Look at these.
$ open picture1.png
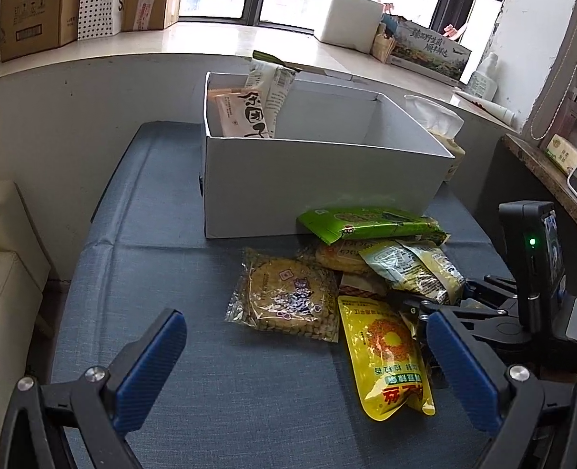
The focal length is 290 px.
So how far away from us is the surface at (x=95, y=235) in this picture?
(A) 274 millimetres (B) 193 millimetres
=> A
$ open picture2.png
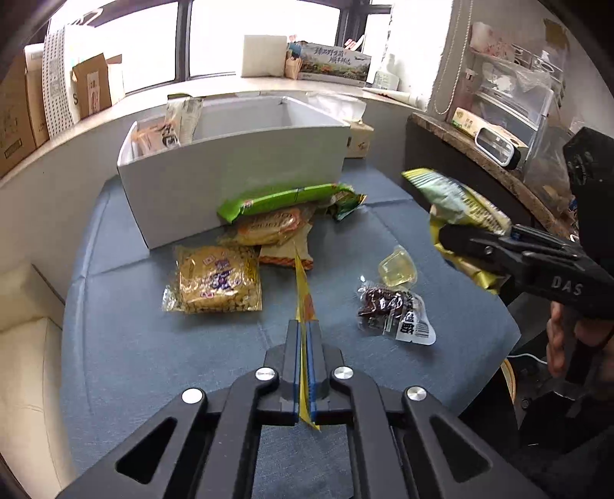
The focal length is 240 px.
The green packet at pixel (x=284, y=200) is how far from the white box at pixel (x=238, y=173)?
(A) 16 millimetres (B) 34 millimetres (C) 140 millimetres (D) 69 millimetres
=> D
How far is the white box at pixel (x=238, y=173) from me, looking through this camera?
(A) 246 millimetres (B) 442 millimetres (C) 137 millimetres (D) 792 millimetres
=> A
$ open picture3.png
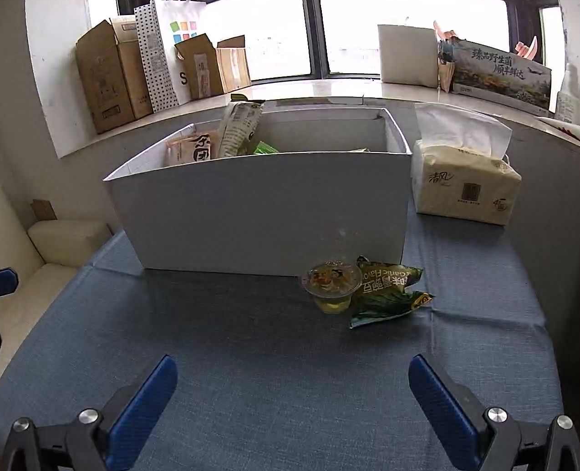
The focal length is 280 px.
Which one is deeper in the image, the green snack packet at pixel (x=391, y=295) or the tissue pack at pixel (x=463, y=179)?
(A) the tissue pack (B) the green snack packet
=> A
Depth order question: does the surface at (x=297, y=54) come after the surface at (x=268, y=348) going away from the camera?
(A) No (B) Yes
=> B
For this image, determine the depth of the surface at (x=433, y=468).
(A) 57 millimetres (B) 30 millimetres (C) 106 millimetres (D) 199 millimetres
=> C
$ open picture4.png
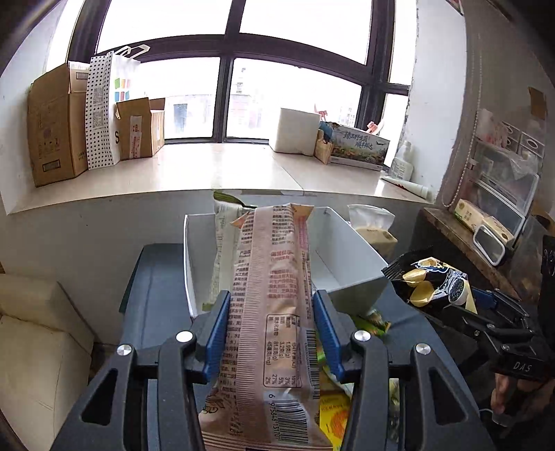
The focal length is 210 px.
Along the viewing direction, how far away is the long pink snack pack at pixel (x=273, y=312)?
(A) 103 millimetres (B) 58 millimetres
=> A
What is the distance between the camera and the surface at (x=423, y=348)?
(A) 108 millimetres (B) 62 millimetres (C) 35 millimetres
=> B
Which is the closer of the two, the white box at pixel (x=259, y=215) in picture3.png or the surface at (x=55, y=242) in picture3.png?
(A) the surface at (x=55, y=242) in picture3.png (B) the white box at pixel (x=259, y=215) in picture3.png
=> B
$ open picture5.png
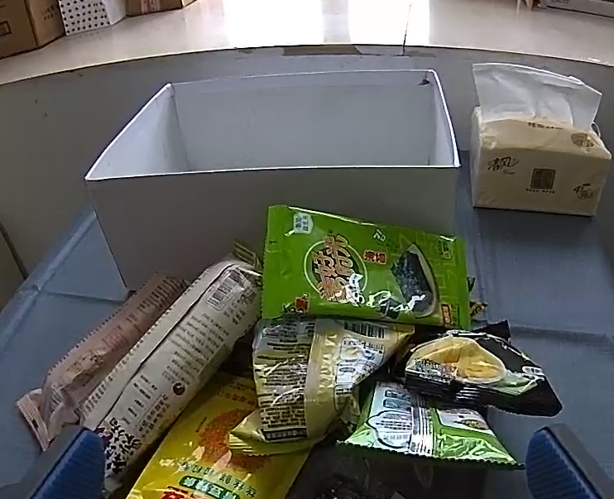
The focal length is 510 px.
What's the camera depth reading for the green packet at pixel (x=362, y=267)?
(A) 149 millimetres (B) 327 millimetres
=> B
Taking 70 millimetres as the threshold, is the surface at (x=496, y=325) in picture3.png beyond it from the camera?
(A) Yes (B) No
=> A
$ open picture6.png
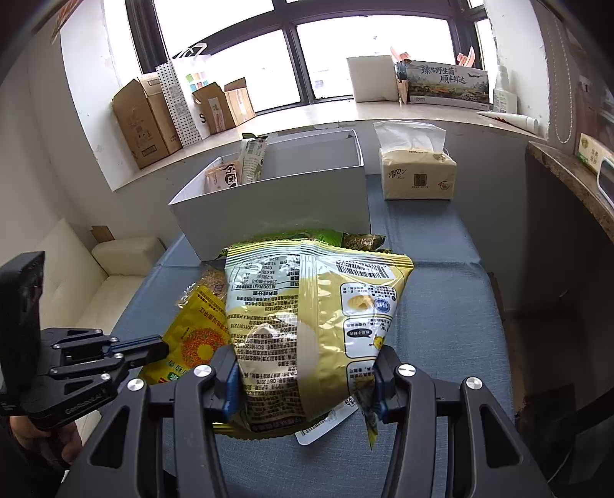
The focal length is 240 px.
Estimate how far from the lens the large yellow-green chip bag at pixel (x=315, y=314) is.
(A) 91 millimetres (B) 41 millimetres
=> A
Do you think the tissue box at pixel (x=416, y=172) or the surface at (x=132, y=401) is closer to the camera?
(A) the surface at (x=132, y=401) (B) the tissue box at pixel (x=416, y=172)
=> A
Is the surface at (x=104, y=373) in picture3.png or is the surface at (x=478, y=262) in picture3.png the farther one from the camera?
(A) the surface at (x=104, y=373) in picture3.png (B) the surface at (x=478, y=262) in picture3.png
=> B
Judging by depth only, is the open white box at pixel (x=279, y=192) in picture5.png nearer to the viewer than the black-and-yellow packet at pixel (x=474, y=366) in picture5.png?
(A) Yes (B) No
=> B
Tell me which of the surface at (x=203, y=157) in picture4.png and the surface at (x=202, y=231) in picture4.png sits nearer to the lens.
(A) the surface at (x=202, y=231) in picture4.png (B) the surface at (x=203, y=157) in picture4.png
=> A
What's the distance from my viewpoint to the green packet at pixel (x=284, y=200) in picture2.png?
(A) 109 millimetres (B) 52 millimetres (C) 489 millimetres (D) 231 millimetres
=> D
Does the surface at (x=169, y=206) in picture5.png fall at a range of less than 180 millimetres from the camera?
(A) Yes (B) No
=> B
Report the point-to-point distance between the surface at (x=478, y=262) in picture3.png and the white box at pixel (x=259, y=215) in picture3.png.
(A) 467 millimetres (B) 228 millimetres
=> B
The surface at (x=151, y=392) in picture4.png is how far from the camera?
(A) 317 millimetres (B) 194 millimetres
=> B
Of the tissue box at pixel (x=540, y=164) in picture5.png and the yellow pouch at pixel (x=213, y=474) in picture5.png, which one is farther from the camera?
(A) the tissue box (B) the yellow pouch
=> A
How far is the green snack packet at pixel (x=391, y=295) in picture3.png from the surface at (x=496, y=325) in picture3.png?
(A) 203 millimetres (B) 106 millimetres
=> B
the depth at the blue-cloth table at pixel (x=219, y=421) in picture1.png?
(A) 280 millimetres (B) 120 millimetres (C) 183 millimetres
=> C
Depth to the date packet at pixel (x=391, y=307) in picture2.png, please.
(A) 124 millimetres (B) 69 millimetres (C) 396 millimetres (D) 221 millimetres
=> D
